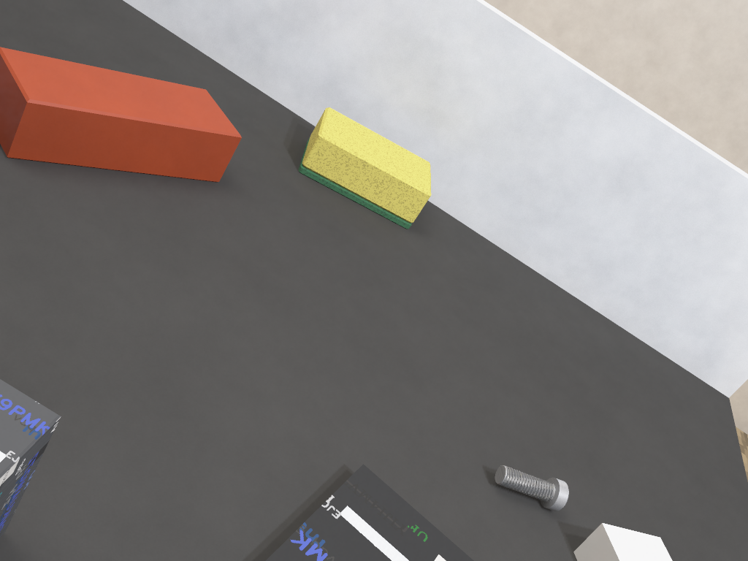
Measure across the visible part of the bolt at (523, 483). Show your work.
Real size ≈ 4.6 cm
Endpoints: (495, 474), (568, 498)
Size in pixels = sqrt((568 - 495)^2 + (498 - 474)^2) = 77 px
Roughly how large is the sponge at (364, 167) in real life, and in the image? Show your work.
Real size ≈ 10.8 cm
Endpoints: (310, 137), (426, 201)
Size in pixels = sqrt((426 - 310)^2 + (201 - 137)^2) = 132 px
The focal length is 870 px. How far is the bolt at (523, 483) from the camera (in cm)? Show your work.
Distance from the camera = focal length * real size / size in pixels = 870 * 4.6 / 77 = 52.0 cm
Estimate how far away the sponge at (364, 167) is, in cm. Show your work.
Distance from the camera = focal length * real size / size in pixels = 870 * 10.8 / 132 = 71.2 cm
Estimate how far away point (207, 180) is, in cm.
62.0
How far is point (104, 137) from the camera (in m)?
0.55
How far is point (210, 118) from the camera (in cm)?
60.5
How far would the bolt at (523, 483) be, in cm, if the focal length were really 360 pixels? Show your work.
Distance from the camera = focal length * real size / size in pixels = 360 * 4.6 / 77 = 21.5 cm
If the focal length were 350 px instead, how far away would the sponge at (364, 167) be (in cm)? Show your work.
Distance from the camera = focal length * real size / size in pixels = 350 * 10.8 / 132 = 28.6 cm
